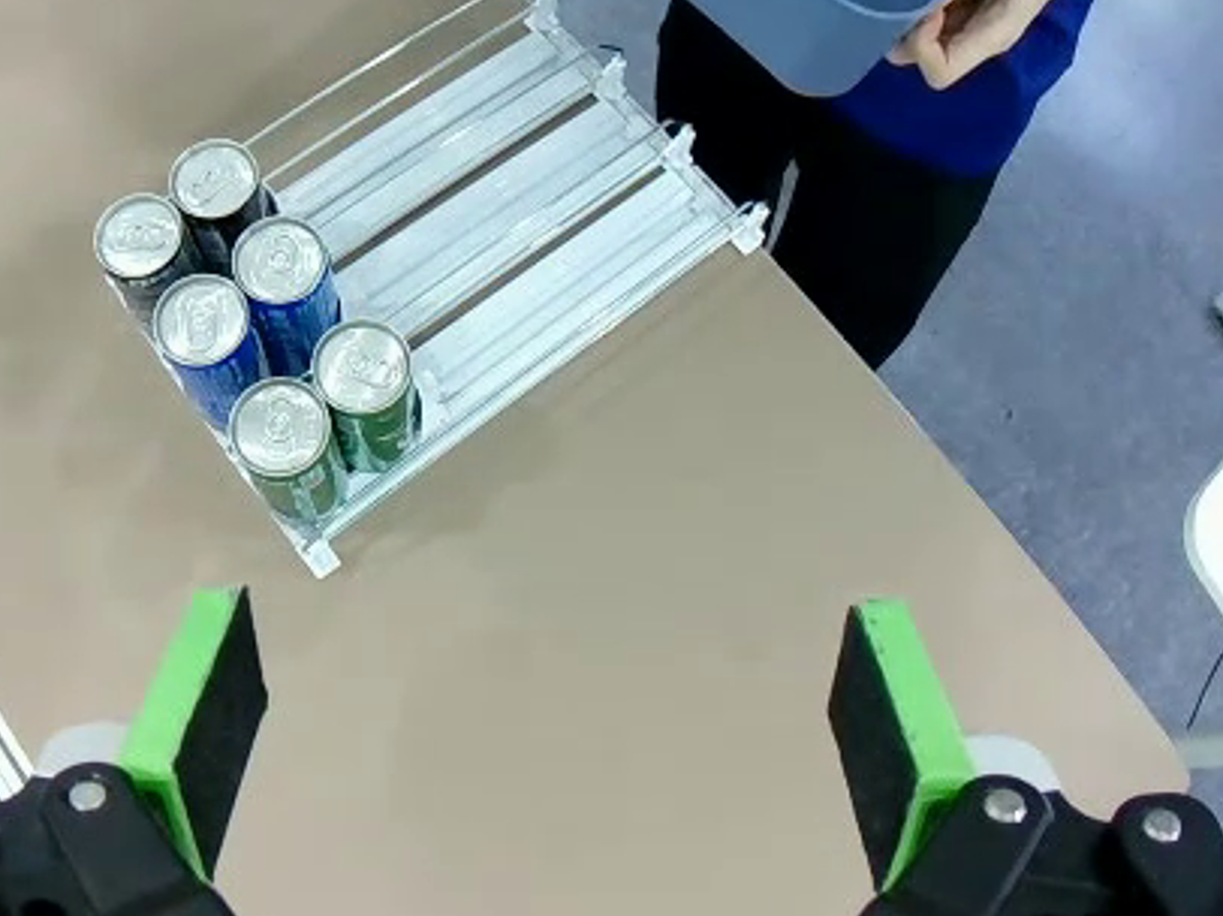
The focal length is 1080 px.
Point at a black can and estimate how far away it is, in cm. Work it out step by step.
Location: (218, 194)
Opposite edges: (187, 222), (263, 184)
Size in the image = √((263 − 187)² + (222 − 184)²) = 85 px
True size ≈ 4.8 cm
Distance = focal length × true size ÷ size in the image = 1080 × 4.8 ÷ 85 = 61.0 cm
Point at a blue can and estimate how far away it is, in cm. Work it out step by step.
Location: (206, 338)
Opposite edges: (176, 371), (252, 323)
Size in the image = √((252 − 176)² + (371 − 323)²) = 90 px
True size ≈ 4.8 cm
Distance = focal length × true size ÷ size in the image = 1080 × 4.8 ÷ 90 = 57.6 cm
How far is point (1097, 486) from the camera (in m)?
1.681
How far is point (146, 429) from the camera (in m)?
0.668
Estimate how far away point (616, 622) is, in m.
0.645
